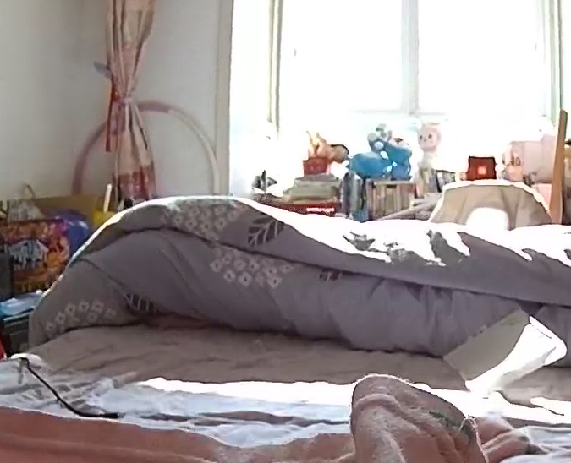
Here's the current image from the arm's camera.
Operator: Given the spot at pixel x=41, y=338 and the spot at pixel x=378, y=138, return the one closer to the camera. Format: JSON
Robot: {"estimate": "spot at pixel x=41, y=338"}
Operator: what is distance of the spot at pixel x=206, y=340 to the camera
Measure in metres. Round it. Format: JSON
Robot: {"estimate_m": 1.0}
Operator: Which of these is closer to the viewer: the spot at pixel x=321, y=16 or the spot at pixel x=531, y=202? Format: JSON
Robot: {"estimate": "spot at pixel x=531, y=202"}
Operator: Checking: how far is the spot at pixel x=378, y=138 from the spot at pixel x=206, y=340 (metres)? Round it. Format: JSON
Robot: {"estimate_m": 2.3}
